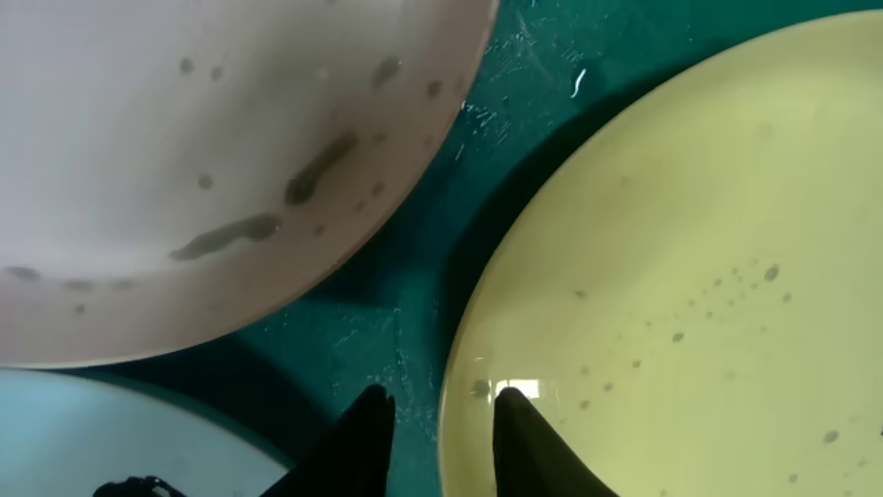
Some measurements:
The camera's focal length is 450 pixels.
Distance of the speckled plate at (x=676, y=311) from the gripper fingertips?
roughly 3 inches
